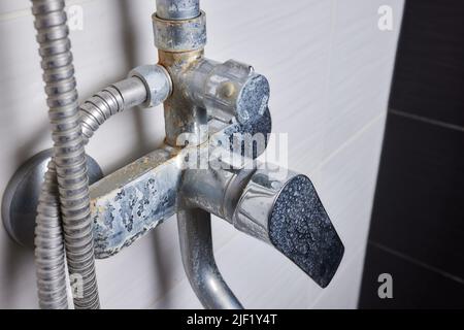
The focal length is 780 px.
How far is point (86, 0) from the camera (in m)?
0.45
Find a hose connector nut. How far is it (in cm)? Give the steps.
Pixel: (179, 33)
Opposite edges: (154, 33), (205, 33)
Size in the image = 205 − 154 = 51 px
Real size ≈ 3.0 cm
Depth = focal length × real size ÷ size in the image = 780 × 3.0 ÷ 51 = 45.9 cm
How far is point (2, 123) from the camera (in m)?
0.44
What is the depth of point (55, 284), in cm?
43.1
